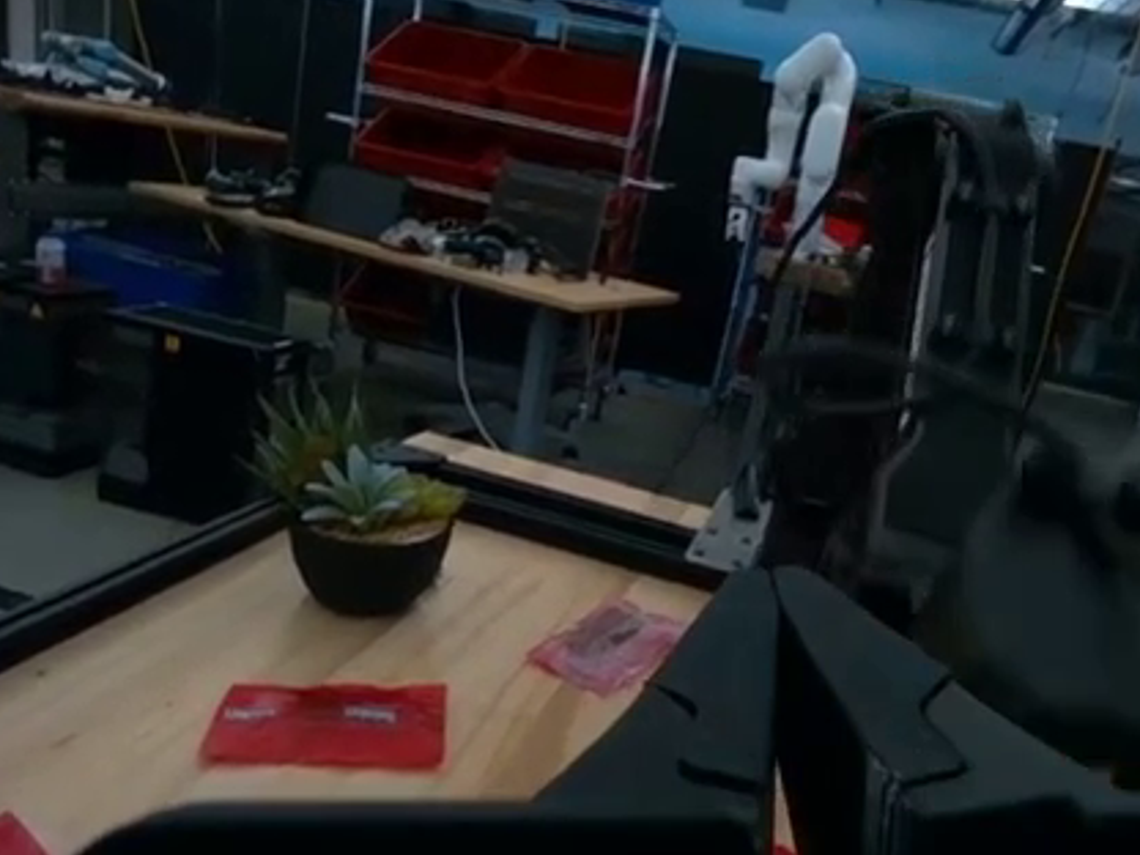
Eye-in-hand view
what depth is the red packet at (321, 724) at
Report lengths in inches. 17.6 inches.
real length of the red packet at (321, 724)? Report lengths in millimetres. 111 millimetres.
